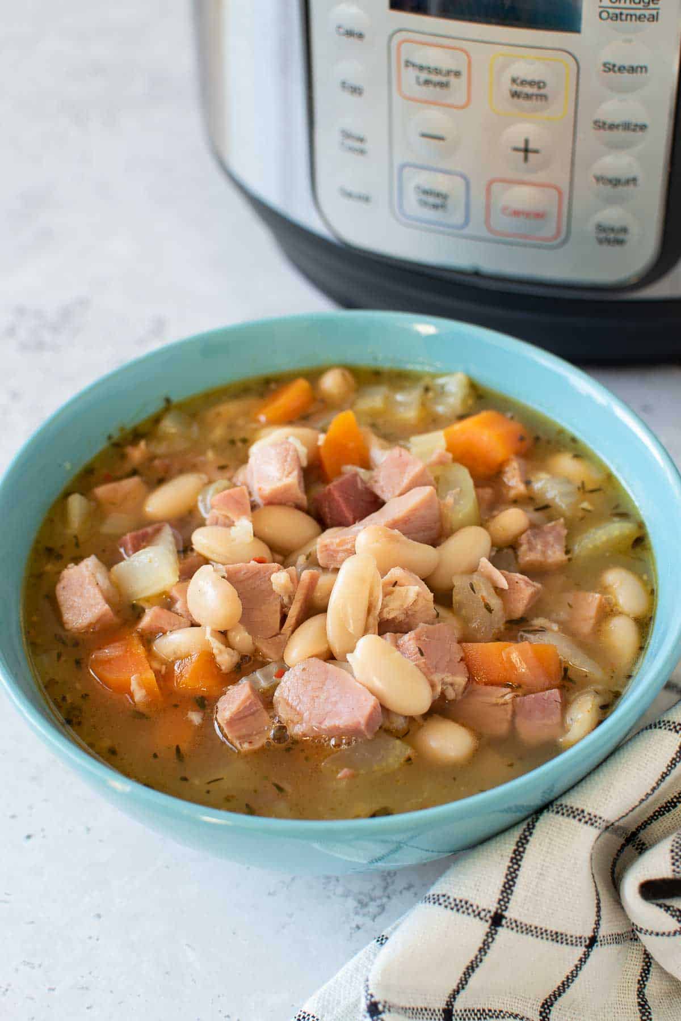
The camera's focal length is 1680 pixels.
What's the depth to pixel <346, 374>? 414 millimetres
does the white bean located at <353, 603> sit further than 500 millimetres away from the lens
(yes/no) no
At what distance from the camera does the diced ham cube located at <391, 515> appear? 357 millimetres
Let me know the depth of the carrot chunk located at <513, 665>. 336 millimetres
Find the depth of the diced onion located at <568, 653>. 340 millimetres
